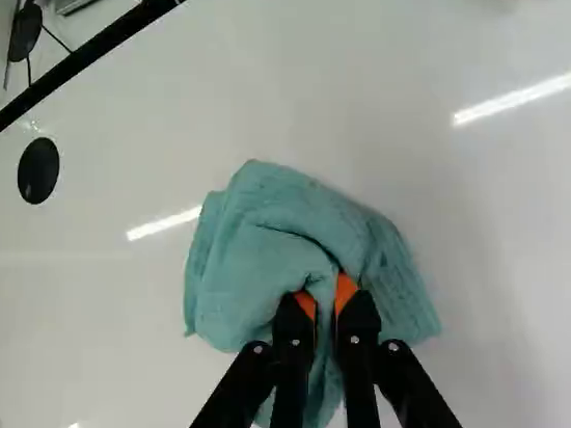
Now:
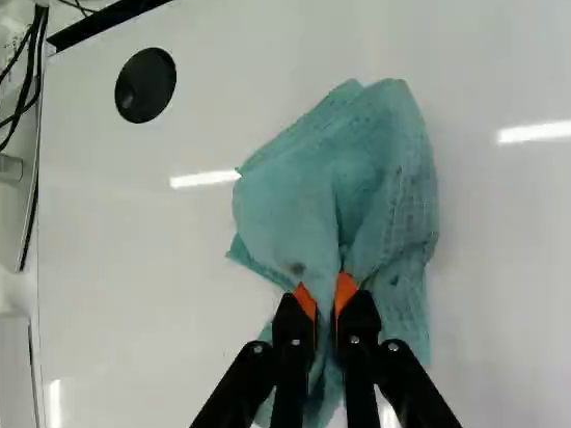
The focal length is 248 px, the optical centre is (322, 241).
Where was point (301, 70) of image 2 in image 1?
[147, 135]
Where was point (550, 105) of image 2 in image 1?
[330, 127]
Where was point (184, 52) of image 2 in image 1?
[61, 137]
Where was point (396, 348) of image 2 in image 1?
on the gripper
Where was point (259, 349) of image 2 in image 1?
on the gripper
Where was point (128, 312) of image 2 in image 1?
[57, 368]
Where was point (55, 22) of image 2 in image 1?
out of view
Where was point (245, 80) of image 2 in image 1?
[108, 152]
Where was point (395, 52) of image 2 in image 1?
[211, 107]
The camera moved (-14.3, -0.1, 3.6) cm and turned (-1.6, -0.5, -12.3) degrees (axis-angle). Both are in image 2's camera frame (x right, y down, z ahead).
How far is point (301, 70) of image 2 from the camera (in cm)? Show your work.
Match in image 1: (147, 135)
Lens distortion: small
Without the rotation = (147, 135) rotated by (1.6, 0.5, 12.3) degrees = (175, 92)
Parallax in x = 175 − 301 = -126 px
Pixels from centre = 175 − 322 = -147 px
Depth = (focal length × move right − pixels from centre × move ahead) ÷ parallax = (248 × (-14.3) − (-147) × 3.6) ÷ (-126) = (-3546.4 − (-529.2)) ÷ (-126) = -3017.2 ÷ (-126) = 23.9 cm
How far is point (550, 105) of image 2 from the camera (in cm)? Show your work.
Match in image 1: (330, 127)
Lens distortion: too large to triangulate
Estimated depth ≈ 18.4 cm
